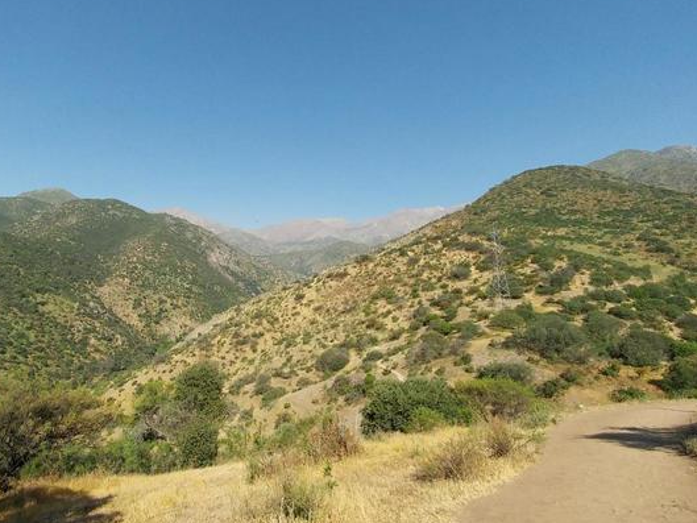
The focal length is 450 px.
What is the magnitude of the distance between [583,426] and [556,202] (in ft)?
184

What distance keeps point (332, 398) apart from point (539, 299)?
2087 cm

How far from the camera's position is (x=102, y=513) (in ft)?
34.5

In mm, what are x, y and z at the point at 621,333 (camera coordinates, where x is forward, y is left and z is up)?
(32695, -18125, -4872)

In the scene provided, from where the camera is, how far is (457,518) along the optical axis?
25.1 ft

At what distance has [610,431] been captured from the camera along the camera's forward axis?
1531cm

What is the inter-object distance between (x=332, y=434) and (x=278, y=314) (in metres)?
42.0

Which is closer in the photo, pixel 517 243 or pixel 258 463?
pixel 258 463

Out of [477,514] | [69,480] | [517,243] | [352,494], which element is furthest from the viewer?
[517,243]

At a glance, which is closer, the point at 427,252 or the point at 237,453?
the point at 237,453

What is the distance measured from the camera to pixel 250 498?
30.5 ft

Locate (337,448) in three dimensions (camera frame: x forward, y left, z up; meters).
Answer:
(13.86, 0.38, -5.66)

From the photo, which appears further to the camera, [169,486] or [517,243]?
[517,243]

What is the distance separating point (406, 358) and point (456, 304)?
34.8 feet

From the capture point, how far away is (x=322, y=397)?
30.4m

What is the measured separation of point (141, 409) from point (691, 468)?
2506 cm

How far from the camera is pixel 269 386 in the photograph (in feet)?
120

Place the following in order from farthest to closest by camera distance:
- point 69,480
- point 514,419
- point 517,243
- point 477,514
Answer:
point 517,243, point 514,419, point 69,480, point 477,514

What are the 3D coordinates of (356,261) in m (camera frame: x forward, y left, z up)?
(61.89, -0.81, -0.02)

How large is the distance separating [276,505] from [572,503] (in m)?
5.12

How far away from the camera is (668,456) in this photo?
444 inches

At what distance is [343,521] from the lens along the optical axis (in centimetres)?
767

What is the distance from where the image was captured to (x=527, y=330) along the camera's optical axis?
30.6m
